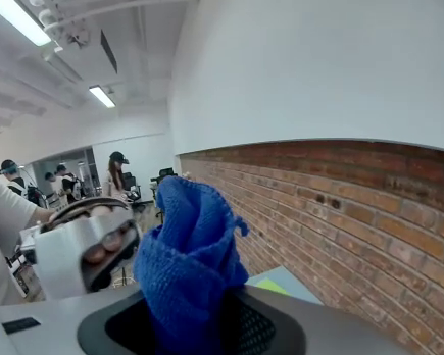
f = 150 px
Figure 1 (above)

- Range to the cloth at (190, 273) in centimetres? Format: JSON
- {"estimate_cm": 6.6}
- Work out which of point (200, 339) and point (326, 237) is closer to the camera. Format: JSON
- {"estimate": "point (200, 339)"}
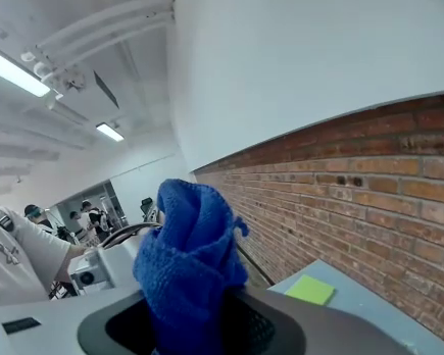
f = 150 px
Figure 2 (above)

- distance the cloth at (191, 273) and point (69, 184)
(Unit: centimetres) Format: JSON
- {"estimate_cm": 558.7}
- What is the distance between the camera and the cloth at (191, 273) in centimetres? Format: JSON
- {"estimate_cm": 6.6}
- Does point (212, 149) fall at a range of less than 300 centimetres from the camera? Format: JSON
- {"estimate": true}
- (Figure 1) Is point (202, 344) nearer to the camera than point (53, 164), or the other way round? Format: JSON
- {"estimate": "point (202, 344)"}
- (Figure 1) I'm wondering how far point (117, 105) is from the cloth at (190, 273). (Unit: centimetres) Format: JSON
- {"estimate_cm": 475.2}
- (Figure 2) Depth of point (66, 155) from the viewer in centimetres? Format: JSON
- {"estimate_cm": 334.8}
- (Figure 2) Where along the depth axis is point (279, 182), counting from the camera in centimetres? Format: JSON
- {"estimate_cm": 93.4}
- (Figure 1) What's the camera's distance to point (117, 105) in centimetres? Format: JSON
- {"estimate_cm": 344.5}
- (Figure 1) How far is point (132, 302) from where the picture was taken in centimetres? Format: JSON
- {"estimate_cm": 5.2}
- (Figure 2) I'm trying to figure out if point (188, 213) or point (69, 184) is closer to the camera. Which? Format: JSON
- {"estimate": "point (188, 213)"}
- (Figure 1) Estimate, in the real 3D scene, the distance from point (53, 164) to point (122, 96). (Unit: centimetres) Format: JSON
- {"estimate_cm": 292.6}
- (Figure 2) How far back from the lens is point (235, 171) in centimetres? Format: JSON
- {"estimate_cm": 150.3}
